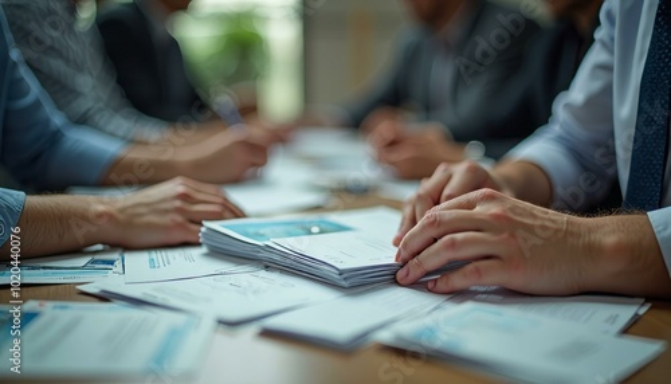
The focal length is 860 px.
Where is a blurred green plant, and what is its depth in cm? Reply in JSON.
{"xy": [223, 47], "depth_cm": 315.7}
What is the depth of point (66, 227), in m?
0.913
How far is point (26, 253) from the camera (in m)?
0.887
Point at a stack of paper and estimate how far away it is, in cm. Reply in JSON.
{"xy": [314, 243], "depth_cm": 88.6}
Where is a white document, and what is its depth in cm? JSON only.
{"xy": [226, 294], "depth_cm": 78.4}
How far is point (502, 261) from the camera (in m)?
0.783
